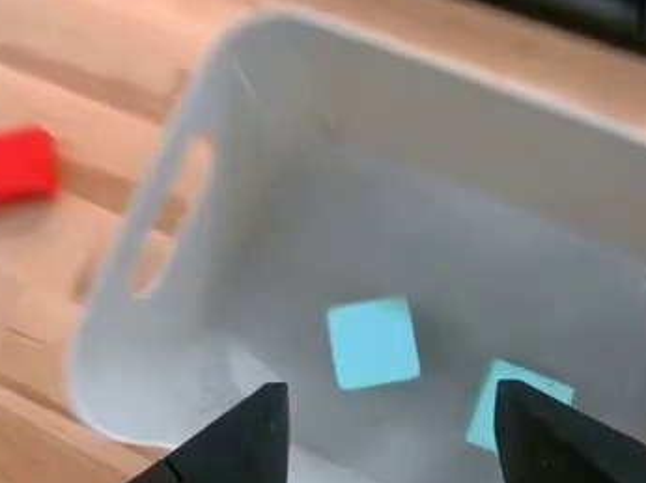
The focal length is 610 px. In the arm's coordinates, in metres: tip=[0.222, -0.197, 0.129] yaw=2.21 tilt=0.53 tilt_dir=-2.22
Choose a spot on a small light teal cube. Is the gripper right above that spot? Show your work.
Small light teal cube: pixel (374, 345)
Where the gripper would land: (423, 397)
Gap right in the picture ~ -0.016 m
Gap up in the picture ~ 0.018 m
Picture right, in the arm's axes = (cos(yaw), sin(yaw)) = (cos(2.21), sin(2.21)) = (-0.597, 0.803)
Picture up, in the arm's axes = (-sin(yaw), cos(yaw)) = (-0.803, -0.597)
Move = gap right * picture right + gap up * picture up = -0.016 * (-0.597, 0.803) + 0.018 * (-0.803, -0.597) = (-0.005, -0.024) m
Goal = tip + move = (0.222, -0.197) + (-0.005, -0.024) = (0.217, -0.221) m
Distance to move = sqrt((-0.005)**2 + (-0.024)**2) = 0.025 m
Lined up (within 0.02 m)? 0.025 >= 0.02, so no
